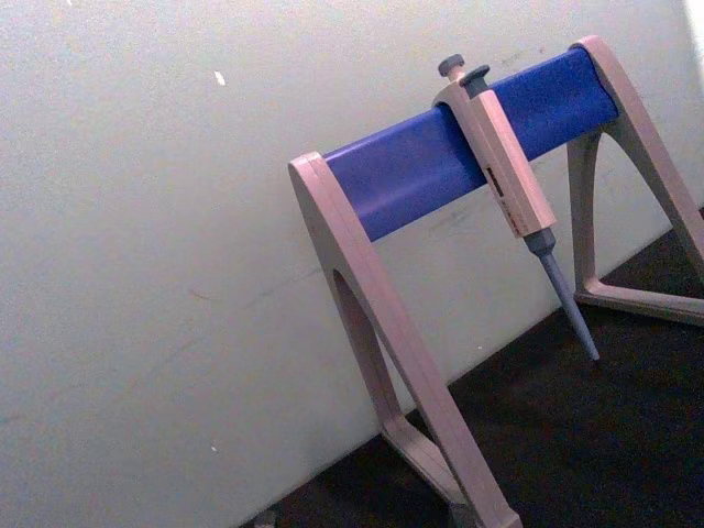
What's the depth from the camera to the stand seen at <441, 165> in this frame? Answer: 11.5 in
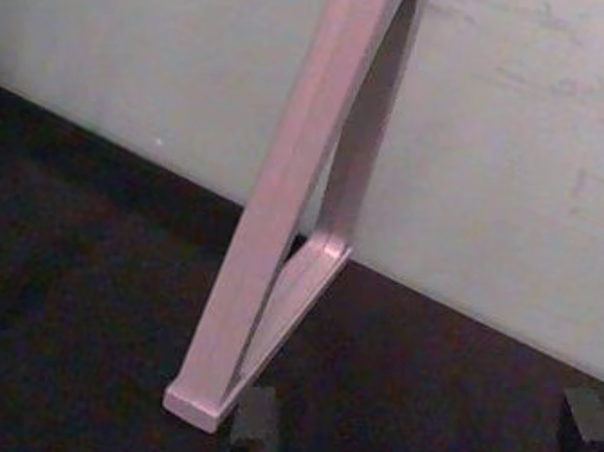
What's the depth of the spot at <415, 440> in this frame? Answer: 13.2 in
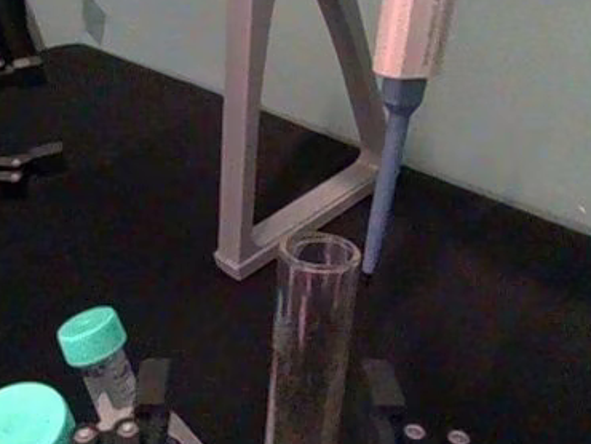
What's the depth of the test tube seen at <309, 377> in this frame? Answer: 6.0 in
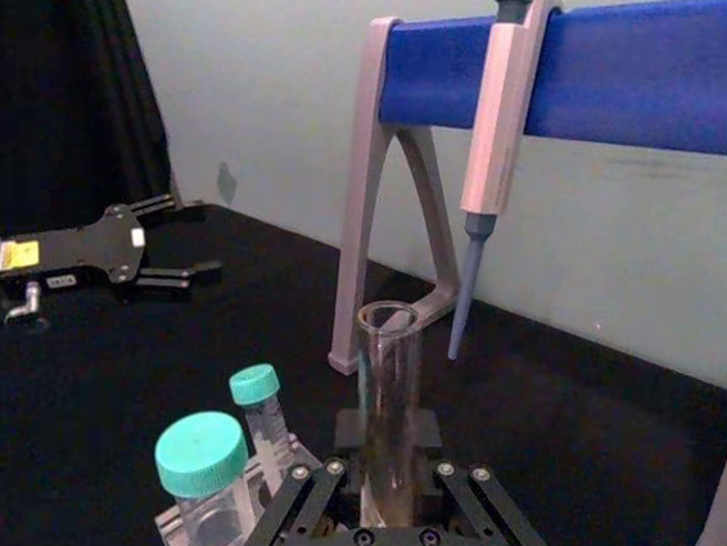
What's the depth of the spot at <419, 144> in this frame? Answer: 16.1 in
